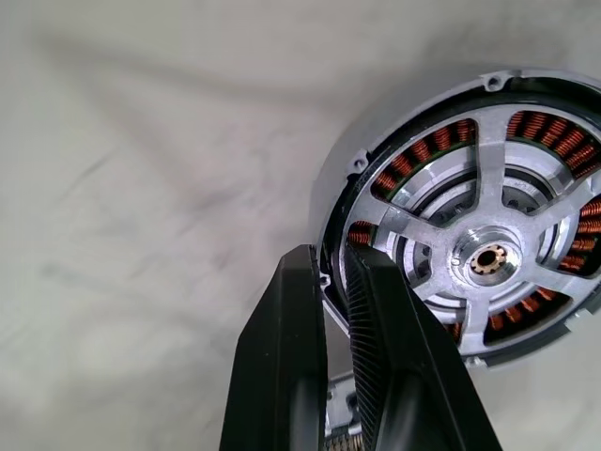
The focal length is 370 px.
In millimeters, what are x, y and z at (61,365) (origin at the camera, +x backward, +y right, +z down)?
(-138, -88, 53)

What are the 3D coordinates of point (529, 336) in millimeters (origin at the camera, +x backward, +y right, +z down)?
(-128, 81, 39)

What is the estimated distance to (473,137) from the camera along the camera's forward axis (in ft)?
0.34

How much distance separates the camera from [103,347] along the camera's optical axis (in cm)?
13.9

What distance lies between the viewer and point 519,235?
4.34 inches

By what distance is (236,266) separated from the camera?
140 millimetres

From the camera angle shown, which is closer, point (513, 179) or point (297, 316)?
point (297, 316)

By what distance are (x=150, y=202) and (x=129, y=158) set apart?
0.02m

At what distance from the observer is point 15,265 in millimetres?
129

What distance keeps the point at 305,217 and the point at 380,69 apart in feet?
0.19

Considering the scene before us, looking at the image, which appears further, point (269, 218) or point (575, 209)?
point (269, 218)

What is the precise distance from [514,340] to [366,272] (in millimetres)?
87

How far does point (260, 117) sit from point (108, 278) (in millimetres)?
80

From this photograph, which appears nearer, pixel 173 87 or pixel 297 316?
pixel 297 316

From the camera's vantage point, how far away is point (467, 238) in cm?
11.0

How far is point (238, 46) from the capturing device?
0.12 m

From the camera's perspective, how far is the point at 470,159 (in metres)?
0.11

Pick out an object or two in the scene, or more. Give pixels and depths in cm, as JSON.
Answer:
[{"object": "motor housing", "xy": [459, 217], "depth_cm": 10.8}]
